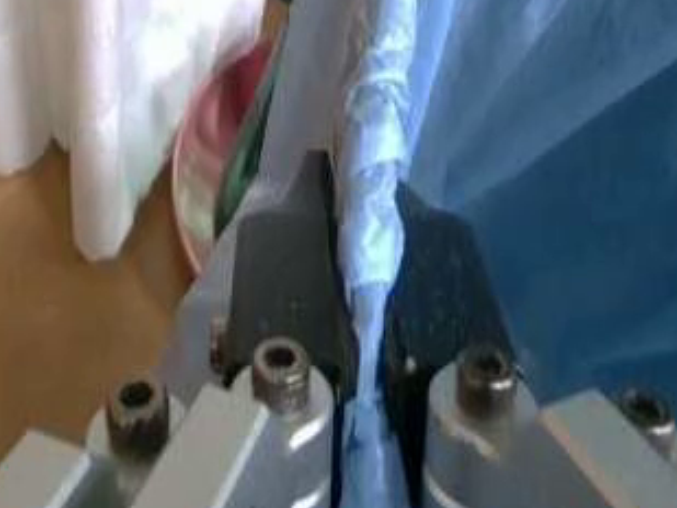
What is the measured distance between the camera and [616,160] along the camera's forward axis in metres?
0.233

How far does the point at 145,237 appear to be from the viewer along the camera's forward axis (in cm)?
48.3

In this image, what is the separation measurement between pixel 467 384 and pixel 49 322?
16.03 inches

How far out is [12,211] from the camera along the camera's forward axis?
1.528 ft

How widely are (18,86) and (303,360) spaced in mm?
403

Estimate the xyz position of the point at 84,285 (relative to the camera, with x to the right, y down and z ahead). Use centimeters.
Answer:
(-16.9, 1.6, 45.9)

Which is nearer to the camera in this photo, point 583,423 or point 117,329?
point 583,423

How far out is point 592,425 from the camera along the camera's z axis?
78 millimetres

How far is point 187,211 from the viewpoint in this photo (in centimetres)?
48.0

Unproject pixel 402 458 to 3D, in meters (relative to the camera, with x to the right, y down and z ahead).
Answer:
(0.009, 0.022, 0.103)

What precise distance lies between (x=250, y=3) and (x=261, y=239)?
1.382 ft

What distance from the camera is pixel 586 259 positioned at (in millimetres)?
258

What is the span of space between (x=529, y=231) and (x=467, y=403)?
6.66 inches

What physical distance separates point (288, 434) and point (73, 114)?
1.116 feet

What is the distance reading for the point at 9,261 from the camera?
1.484 ft

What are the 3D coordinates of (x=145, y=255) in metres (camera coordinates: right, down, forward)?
(-0.133, 0.000, 0.478)

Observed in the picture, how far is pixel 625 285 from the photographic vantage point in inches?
10.33

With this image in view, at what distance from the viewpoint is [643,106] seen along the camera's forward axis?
220mm

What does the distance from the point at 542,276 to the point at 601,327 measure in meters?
0.029
